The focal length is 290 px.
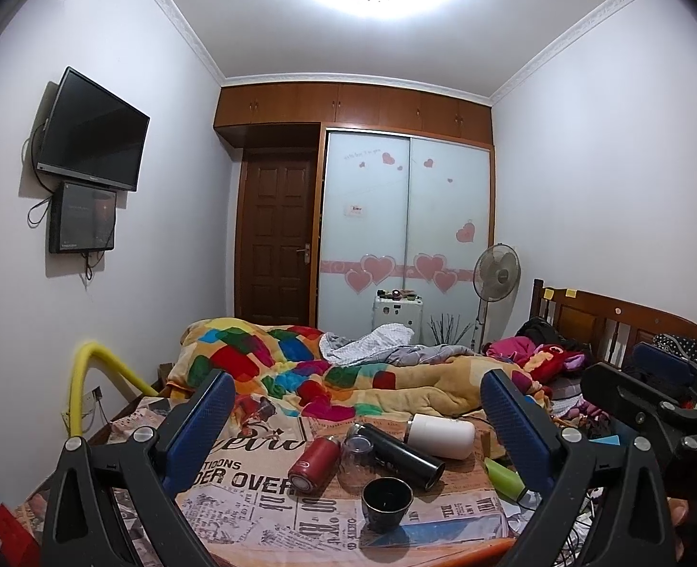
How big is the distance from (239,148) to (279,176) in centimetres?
59.5

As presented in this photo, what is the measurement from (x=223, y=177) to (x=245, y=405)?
2599 mm

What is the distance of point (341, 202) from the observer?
237.6cm

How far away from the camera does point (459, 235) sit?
239.4 centimetres

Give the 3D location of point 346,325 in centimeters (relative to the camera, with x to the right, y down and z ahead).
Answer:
(-1.5, 35.4, 247.4)

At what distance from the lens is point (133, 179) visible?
1.203 metres

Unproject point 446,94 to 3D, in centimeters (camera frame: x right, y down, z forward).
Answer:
(88.3, -174.2, 219.8)

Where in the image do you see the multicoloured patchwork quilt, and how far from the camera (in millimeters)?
[281, 362], 1155 millimeters

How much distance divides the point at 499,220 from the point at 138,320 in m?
2.830

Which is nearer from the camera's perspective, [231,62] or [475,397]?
[475,397]

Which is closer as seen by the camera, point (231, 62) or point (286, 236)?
point (231, 62)

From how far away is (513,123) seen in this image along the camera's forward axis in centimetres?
189.2

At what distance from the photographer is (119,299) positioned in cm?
126.5

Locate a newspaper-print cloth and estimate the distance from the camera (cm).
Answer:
(243, 487), 41.7 cm

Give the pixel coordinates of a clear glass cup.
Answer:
(355, 461)

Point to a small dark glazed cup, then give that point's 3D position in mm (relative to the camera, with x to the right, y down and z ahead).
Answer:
[386,502], at (57, 338, 360)

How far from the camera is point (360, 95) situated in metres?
2.216

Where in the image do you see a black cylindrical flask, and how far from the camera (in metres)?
(401,453), 0.467 metres

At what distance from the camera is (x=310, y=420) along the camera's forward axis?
2.510ft

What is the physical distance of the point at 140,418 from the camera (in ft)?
2.076

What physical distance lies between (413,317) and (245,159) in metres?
2.408

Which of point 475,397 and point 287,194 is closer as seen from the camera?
point 475,397

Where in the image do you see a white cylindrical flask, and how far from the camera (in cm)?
(439,434), 50.2 cm
